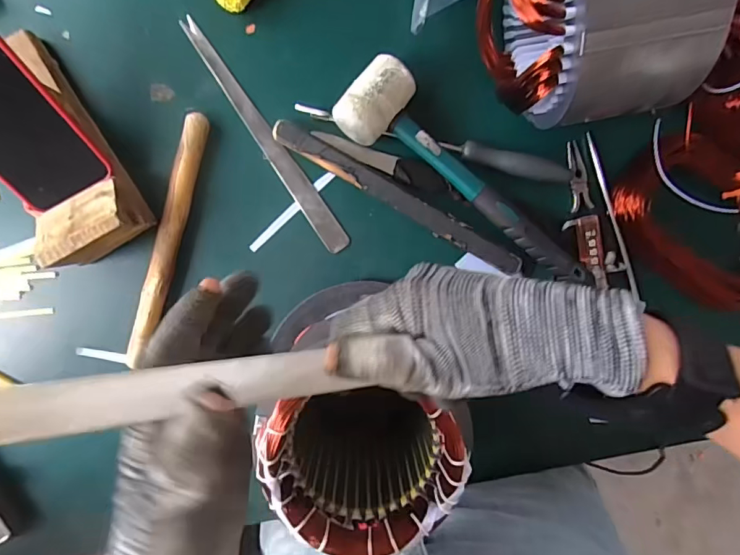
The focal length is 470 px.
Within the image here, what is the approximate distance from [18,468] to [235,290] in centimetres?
40.7

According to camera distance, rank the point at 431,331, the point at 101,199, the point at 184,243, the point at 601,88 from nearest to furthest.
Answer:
the point at 431,331, the point at 601,88, the point at 101,199, the point at 184,243

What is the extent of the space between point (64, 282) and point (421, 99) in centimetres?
39.8

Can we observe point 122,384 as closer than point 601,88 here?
Yes

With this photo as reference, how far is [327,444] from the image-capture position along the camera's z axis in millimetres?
425

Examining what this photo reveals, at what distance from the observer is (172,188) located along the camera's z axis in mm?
443

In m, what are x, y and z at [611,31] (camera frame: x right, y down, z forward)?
(0.157, -0.160, 0.308)

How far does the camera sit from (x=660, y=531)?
132.7 centimetres

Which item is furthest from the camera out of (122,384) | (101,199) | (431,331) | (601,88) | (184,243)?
(184,243)

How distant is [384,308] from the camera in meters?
0.236

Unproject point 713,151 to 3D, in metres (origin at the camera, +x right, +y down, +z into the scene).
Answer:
(0.324, -0.119, 0.447)

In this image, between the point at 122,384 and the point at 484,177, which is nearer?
the point at 122,384

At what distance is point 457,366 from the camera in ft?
0.722

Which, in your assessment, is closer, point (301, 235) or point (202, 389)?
point (202, 389)

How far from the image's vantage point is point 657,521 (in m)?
1.329

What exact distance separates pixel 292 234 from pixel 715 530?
5.311 ft

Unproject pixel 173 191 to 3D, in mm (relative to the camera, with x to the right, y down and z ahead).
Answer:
(-184, -81, 443)

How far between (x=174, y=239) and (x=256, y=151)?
0.114 meters

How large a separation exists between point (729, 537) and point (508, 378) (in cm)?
165.0

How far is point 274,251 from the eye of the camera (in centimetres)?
47.0

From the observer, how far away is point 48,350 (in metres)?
0.470

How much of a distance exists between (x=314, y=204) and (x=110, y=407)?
0.303m

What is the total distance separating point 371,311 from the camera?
241 mm
